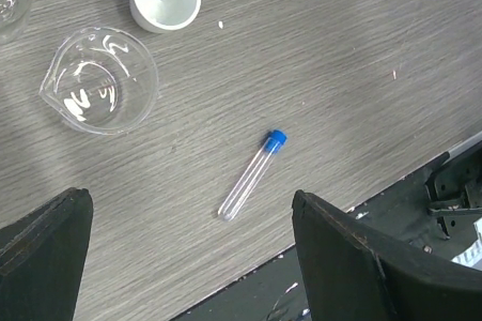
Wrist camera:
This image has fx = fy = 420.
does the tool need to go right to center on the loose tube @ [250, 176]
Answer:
Yes.
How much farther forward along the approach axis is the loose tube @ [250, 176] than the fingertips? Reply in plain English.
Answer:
The approach-axis offset between the TCP and the loose tube @ [250, 176] is 11.4 centimetres.
